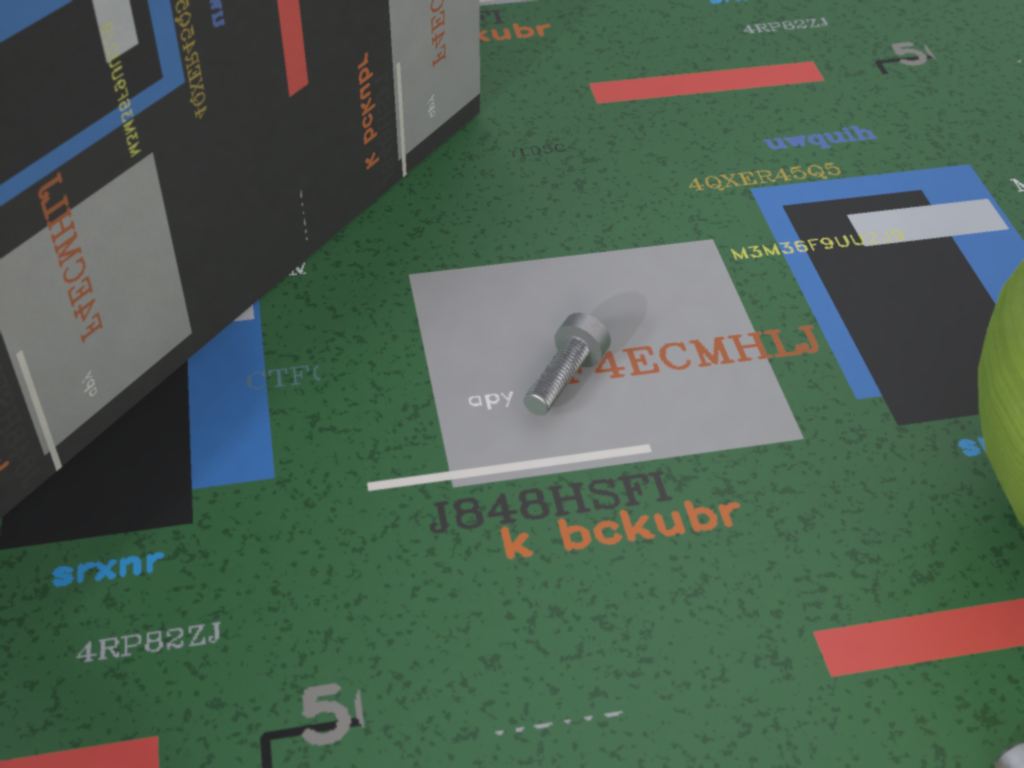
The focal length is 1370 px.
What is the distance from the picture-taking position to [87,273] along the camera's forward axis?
0.22 meters

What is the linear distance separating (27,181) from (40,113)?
0.01 meters

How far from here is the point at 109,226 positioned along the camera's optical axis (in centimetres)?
21.8

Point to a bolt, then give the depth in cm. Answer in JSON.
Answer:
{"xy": [571, 355], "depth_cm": 24.3}

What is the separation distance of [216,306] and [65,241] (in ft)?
0.14

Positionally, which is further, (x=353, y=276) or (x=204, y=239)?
(x=353, y=276)

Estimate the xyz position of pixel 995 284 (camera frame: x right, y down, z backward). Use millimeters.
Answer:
(95, -19, -268)

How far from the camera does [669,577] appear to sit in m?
0.22

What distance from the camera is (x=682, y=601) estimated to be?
0.704 feet

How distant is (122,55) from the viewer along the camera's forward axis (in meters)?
0.20

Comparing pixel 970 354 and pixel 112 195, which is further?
pixel 970 354

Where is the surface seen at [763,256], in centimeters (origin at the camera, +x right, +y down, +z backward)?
(5.0, -2.5, -27.3)

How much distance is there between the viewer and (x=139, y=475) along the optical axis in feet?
0.76

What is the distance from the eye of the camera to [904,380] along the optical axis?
24.9 centimetres

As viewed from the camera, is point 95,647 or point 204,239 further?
point 204,239

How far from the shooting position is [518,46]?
327 mm

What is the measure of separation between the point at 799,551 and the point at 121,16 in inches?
5.26

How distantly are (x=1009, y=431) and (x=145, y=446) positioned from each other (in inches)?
5.53
